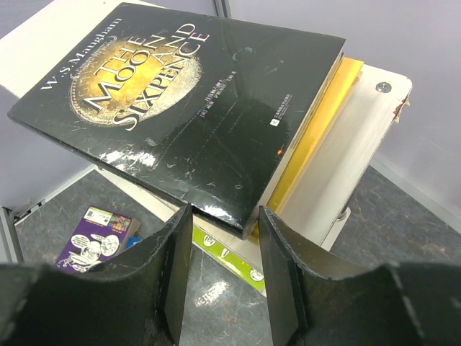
Does the black book at (191, 104) lie on the left-hand or right-hand side of the gripper? -> left
From the fingertips, how far forward (along the gripper axis) is the black book at (191, 104)? Answer in metres. -> 0.070 metres
